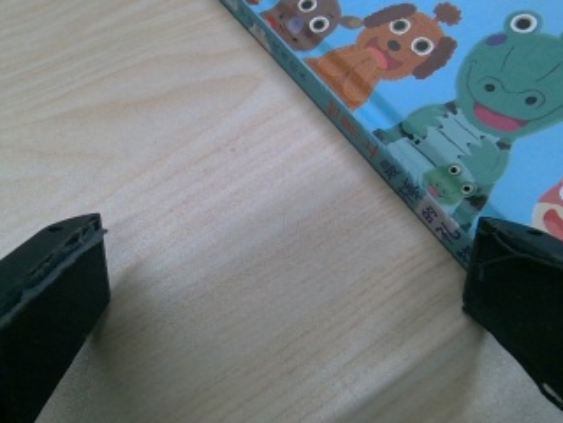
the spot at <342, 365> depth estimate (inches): 3.5
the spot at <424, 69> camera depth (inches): 4.8
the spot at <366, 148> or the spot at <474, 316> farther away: spot at <366, 148>
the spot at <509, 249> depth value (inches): 3.0
